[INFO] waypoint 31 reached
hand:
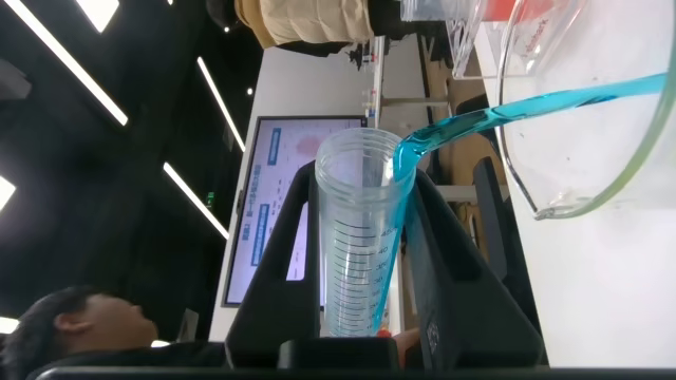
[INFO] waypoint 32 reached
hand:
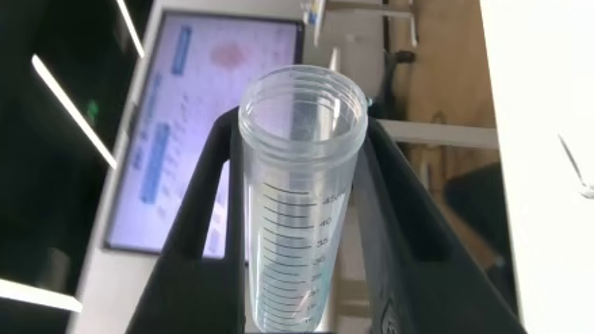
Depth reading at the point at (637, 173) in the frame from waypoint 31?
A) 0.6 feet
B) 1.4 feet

A)

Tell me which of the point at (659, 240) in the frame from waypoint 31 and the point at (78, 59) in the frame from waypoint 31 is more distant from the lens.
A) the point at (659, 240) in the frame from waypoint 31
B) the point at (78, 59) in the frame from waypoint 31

B)

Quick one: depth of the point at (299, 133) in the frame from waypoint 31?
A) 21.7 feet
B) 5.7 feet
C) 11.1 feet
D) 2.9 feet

C)

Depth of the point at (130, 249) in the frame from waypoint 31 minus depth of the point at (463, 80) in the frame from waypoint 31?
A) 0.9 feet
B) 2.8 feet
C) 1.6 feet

B)

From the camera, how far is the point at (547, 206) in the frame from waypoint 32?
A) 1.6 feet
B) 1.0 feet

B)

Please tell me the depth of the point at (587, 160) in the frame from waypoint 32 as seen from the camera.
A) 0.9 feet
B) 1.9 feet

A)

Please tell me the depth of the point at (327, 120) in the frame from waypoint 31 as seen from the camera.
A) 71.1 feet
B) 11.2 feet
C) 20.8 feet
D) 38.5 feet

B)

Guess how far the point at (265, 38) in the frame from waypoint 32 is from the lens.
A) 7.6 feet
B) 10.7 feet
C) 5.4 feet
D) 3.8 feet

B)

